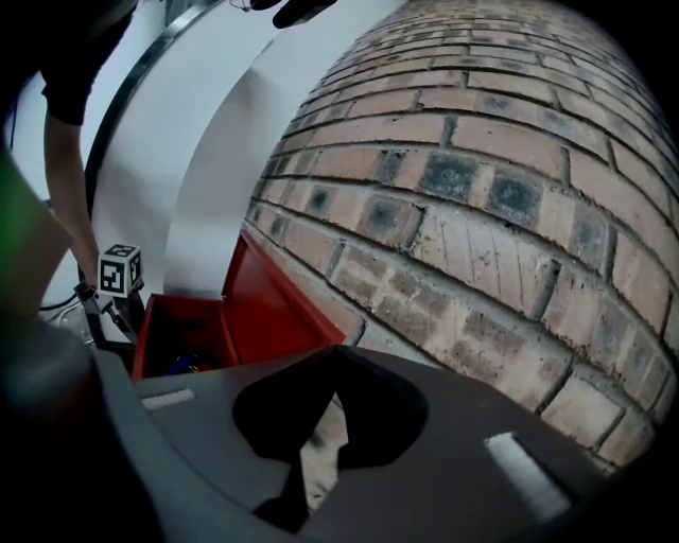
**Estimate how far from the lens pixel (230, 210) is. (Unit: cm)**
36.5cm.

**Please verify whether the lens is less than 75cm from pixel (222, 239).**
Yes.

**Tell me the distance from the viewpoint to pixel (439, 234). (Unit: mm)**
121mm.

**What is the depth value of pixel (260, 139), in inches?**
12.9in.

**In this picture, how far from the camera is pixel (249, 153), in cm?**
33.1cm.

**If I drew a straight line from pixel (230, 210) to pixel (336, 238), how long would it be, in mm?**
358mm.

